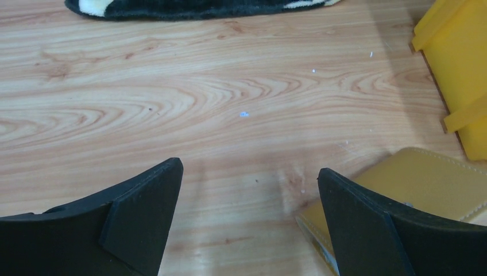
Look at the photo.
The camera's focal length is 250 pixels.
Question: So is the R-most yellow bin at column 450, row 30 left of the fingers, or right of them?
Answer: Right

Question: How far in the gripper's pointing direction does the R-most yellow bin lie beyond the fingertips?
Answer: 12.7 cm

